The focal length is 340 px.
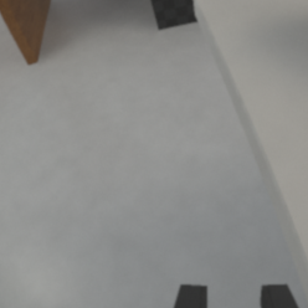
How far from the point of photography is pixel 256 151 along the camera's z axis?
25.7 cm

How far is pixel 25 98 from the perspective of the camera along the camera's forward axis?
129.9 cm

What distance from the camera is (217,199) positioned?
88.3 centimetres

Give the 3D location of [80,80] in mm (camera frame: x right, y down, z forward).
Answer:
(-290, -285, 1284)

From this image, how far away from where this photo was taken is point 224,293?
739 mm

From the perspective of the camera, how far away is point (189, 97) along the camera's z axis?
3.649 feet

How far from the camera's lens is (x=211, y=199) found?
0.89 metres

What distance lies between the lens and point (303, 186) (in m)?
0.21

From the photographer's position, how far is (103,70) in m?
1.29

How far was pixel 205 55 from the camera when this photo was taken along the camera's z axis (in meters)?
1.22
